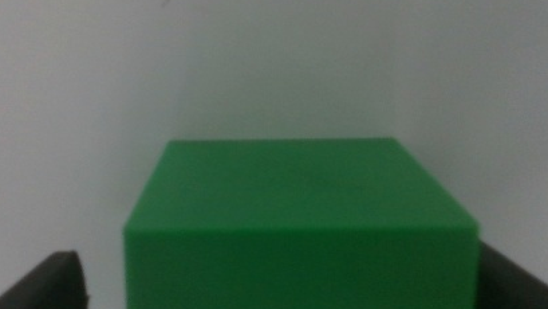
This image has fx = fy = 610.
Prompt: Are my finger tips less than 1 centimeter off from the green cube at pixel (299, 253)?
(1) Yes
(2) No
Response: (2)

